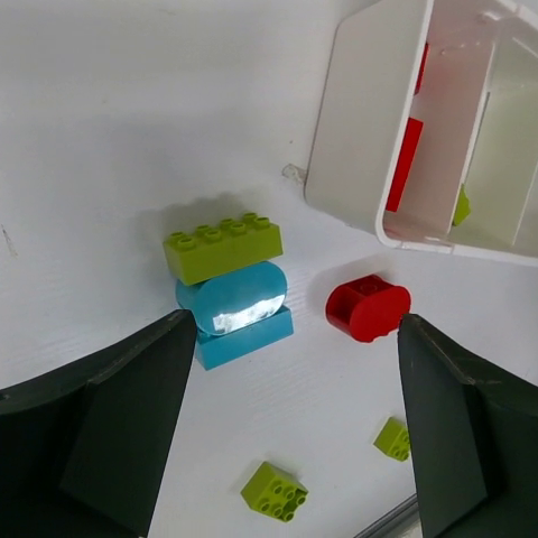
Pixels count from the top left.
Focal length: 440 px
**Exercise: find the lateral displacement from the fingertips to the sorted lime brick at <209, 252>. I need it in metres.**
0.050 metres left

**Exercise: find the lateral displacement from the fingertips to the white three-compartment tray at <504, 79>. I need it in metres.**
0.155 metres right

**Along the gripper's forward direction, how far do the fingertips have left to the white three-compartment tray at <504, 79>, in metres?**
0.246 metres

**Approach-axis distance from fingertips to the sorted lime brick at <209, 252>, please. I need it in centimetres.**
8.4 centimetres

